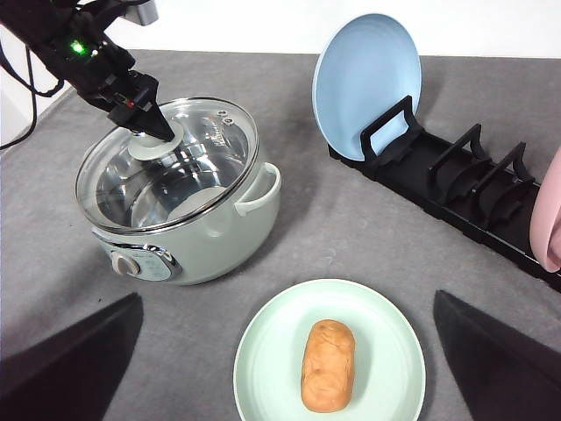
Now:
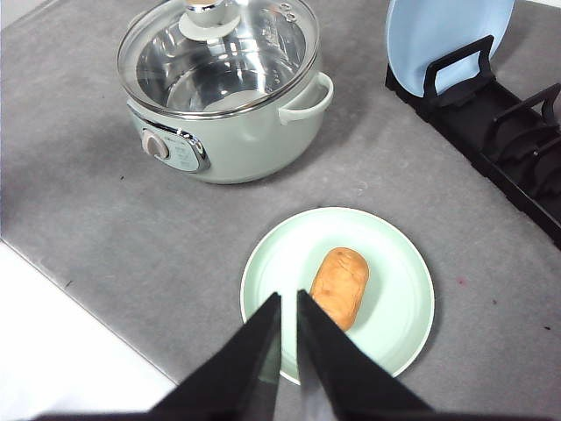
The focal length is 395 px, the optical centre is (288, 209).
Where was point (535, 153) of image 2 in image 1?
[473, 191]
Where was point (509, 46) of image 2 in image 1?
[430, 97]
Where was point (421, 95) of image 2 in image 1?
[362, 159]
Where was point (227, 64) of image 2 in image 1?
[181, 170]
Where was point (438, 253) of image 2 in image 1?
[416, 302]
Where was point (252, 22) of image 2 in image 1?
[196, 130]
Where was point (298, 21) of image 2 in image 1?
[236, 122]
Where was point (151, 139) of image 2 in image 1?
[120, 260]
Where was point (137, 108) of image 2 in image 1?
[101, 233]
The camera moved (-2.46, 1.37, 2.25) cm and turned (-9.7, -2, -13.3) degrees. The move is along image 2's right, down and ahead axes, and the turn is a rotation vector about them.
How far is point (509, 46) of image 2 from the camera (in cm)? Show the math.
In image 1: (430, 97)
Lens distortion: small
Corrected for the turn = (430, 97) rotated by (9.7, 2, 13.3) degrees = (486, 60)
Parallax in x = 486 − 509 = -23 px
Pixels from centre = 486 − 288 = 198 px
Depth = (focal length × move right − pixels from centre × move ahead) ÷ parallax = (395 × (-2.46) − 198 × 2.25) ÷ (-23) = (-971.7 − 445.5) ÷ (-23) = -1417.2 ÷ (-23) = 61.6 cm
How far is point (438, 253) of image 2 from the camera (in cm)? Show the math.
In image 1: (416, 302)
Lens distortion: small
Corrected for the turn = (416, 302) rotated by (9.7, 2, 13.3) degrees = (410, 262)
Parallax in x = 410 − 438 = -28 px
Pixels from centre = 410 − 288 = 122 px
Depth = (focal length × move right − pixels from centre × move ahead) ÷ parallax = (395 × (-2.46) − 122 × 2.25) ÷ (-28) = (-971.7 − 274.5) ÷ (-28) = -1246.2 ÷ (-28) = 44.5 cm
